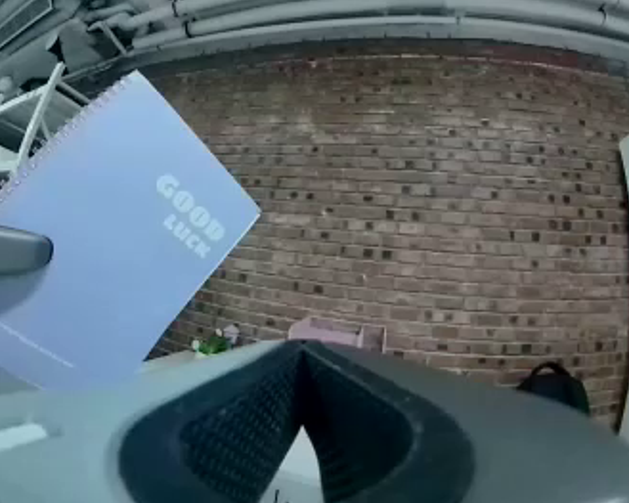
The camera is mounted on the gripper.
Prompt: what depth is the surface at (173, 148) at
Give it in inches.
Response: about 8.7in

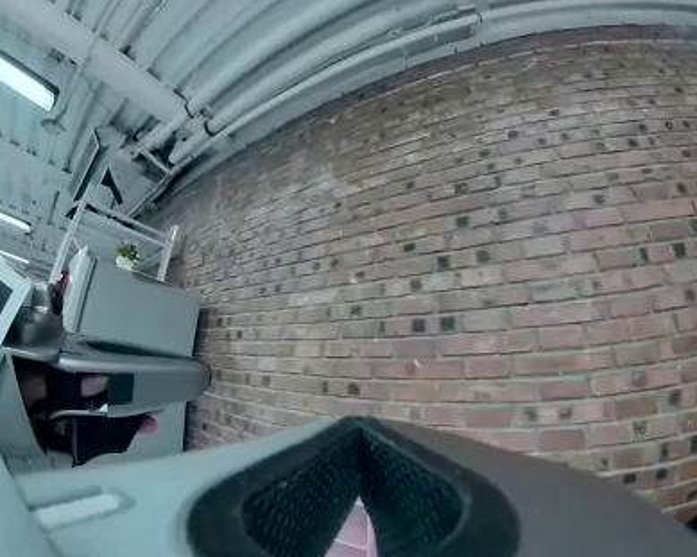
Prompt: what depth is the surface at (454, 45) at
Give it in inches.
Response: about 39.6in

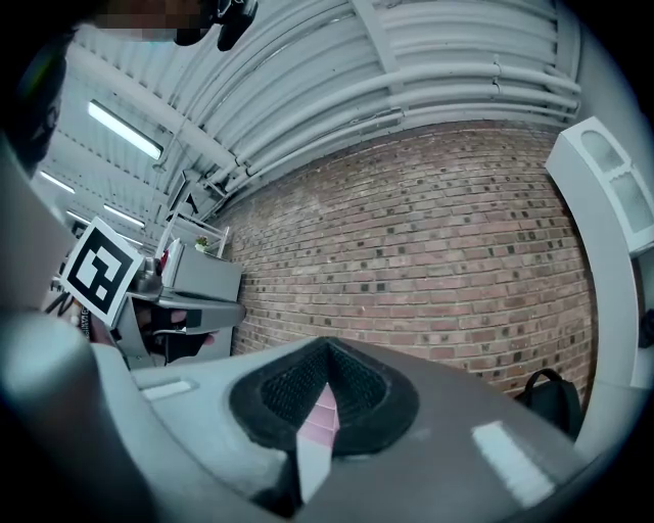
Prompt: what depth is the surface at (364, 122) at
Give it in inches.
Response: about 36.0in

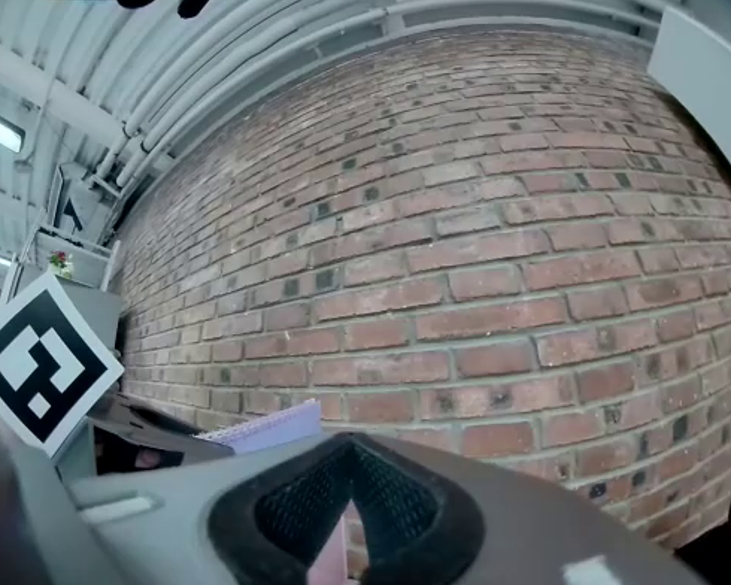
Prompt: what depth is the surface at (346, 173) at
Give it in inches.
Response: about 20.0in

